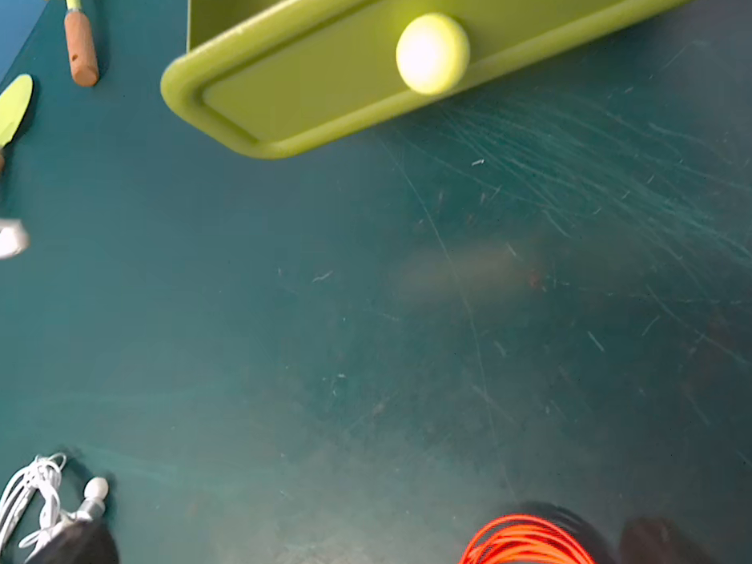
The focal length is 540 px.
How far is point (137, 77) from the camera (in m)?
0.480
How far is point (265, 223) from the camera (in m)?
0.333
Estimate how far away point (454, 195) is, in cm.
27.5
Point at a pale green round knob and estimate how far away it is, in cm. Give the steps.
Position in the image: (434, 41)
Opposite edges: (396, 54), (469, 54)
Apparent size = 469 − 396 = 73 px
Real size ≈ 2.4 cm
Distance = focal length × real size / apparent size = 540 × 2.4 / 73 = 17.8 cm
